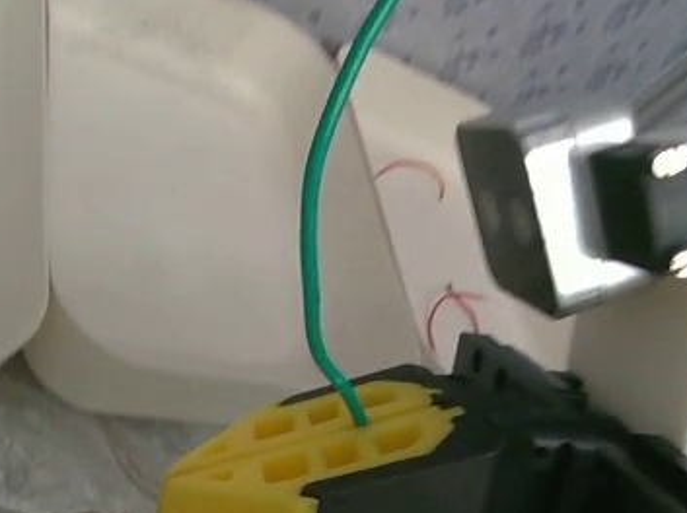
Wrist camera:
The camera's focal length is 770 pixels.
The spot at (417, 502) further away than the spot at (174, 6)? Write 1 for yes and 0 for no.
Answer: 0
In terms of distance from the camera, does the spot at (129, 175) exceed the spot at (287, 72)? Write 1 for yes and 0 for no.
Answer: 0
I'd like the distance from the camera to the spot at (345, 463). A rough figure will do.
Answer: Estimated at 16 cm.
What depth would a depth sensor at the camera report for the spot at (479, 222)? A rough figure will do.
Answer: It's 18 cm away.
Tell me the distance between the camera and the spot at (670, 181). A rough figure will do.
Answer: 14 cm, roughly.
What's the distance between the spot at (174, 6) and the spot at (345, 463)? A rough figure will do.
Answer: About 54 cm apart.
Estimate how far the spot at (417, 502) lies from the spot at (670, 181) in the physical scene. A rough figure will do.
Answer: Best guess: 7 cm.
